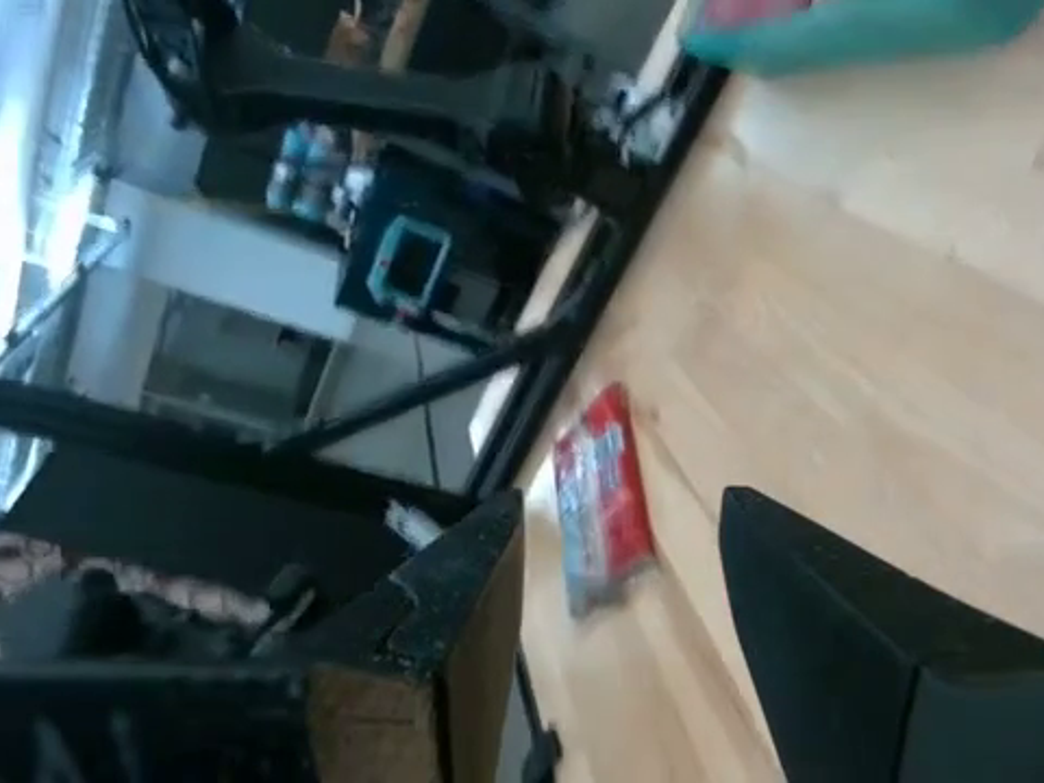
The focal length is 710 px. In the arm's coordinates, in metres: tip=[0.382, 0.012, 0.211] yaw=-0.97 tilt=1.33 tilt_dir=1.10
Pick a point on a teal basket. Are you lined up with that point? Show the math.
Teal basket: at (831, 33)
Where the gripper would land if it went straight down: right of the picture
Gap right in the picture ≈ -0.011 m
Gap up in the picture ≈ 0.353 m
Picture right, in the arm's axes = (cos(yaw), sin(yaw)) = (cos(-0.97), sin(-0.97)) = (0.565, -0.825)
Picture up, in the arm's axes = (-sin(yaw), cos(yaw)) = (0.825, 0.565)
Move = gap right × picture right + gap up × picture up = -0.011 × (0.565, -0.825) + 0.353 × (0.825, 0.565) = (0.285, 0.209) m
Goal = tip + move = (0.382, 0.012) + (0.285, 0.209) = (0.667, 0.221) m
Length of the move = √(0.285² + 0.209²) = 0.353 m
Lined up (within 0.02 m)? 0.353 ≥ 0.02, so no
